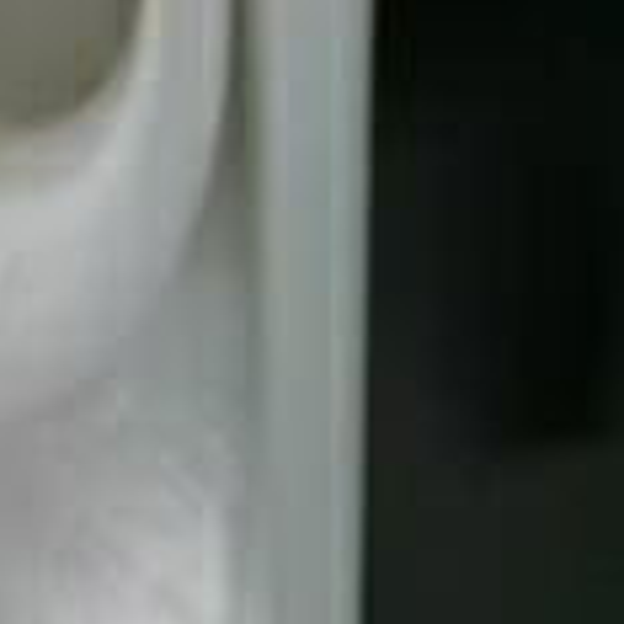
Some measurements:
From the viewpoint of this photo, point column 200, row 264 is 9 cm away.
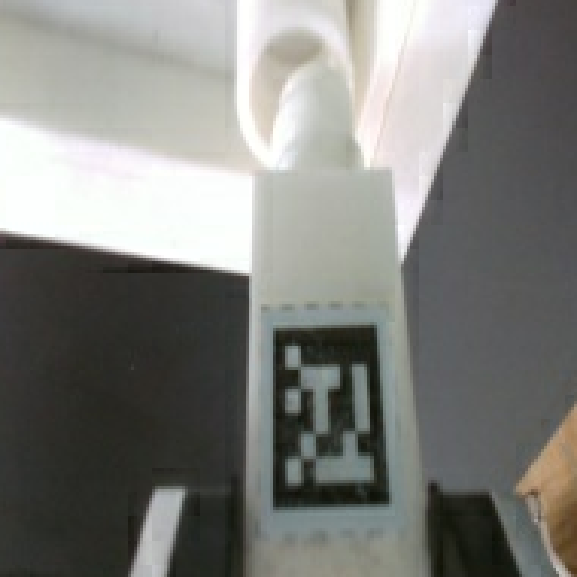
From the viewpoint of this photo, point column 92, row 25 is 15 cm away.
